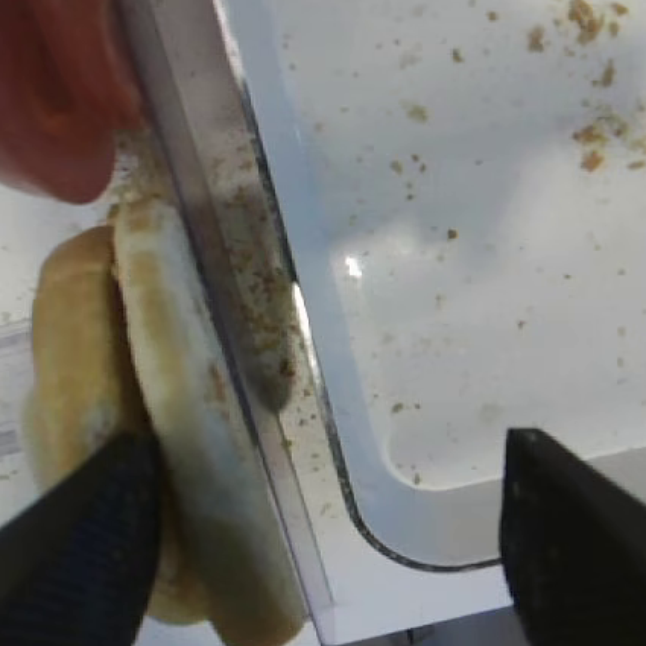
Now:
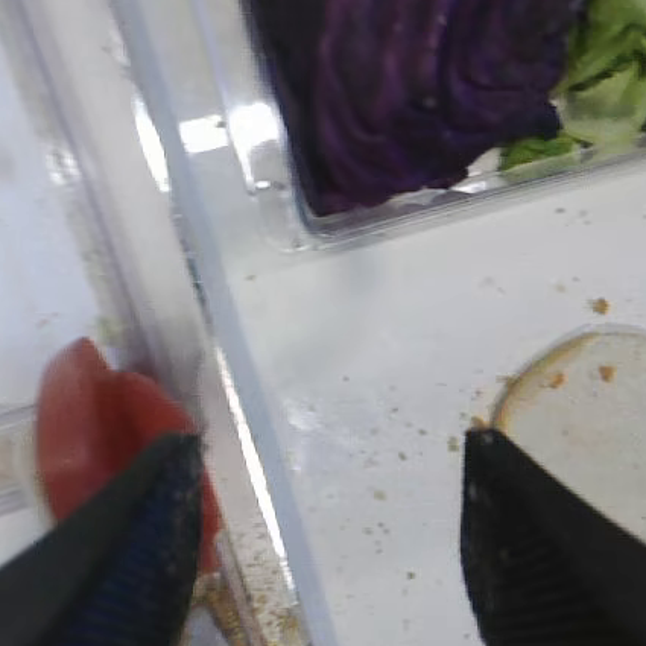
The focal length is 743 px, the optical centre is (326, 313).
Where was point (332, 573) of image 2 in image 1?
[349, 225]
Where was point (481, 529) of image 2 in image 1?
on the gripper
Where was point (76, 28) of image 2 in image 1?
out of view
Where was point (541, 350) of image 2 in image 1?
out of view
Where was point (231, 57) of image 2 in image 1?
out of view
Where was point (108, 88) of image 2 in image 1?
out of view
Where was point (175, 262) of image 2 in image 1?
out of view
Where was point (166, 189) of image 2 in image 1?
out of view
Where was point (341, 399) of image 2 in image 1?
out of view
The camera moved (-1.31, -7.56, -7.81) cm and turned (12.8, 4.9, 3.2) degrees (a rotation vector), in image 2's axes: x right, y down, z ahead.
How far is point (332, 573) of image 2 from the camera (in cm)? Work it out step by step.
Same point in image 1: (349, 225)
Lens distortion: small
Corrected for the turn = (349, 225) rotated by (-12.8, -4.9, -3.2) degrees = (285, 392)
Disparity in y = 392 - 573 = -181 px
Pixels from centre = 392 - 313 = 79 px
Depth = (focal length * move down - pixels from centre * move ahead) / disparity = (743 * (-7.56) - 79 * (-7.81)) / (-181) = (-5617.08 - (-616.99)) / (-181) = -5000.09 / (-181) = 27.6 cm
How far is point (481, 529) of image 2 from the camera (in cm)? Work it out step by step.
Same point in image 1: it moves with the camera, so can't triangulate
Depth ~ 10.7 cm
